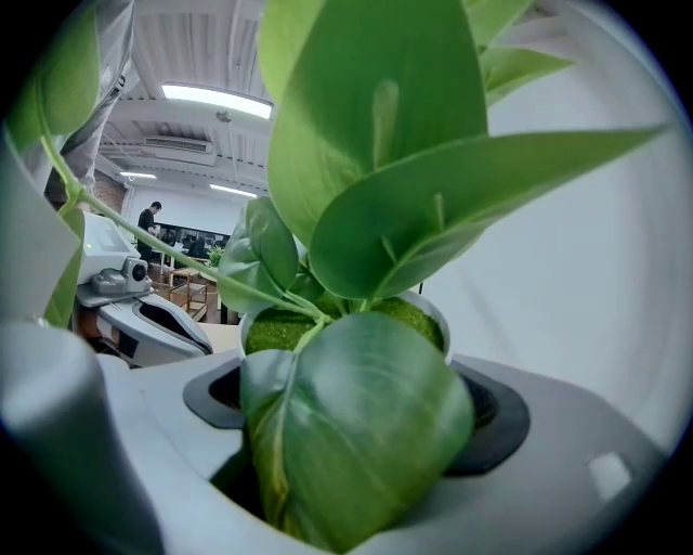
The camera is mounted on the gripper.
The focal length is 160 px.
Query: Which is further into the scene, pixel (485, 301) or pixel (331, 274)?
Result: pixel (485, 301)
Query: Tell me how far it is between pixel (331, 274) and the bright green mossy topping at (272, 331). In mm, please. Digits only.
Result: 56
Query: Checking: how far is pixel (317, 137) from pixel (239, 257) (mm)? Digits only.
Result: 73
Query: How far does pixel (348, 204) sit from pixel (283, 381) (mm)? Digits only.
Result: 80
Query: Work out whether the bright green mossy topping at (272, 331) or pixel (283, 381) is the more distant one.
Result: bright green mossy topping at (272, 331)
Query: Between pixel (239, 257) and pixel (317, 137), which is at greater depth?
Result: pixel (239, 257)
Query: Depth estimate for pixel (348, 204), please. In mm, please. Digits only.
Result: 61
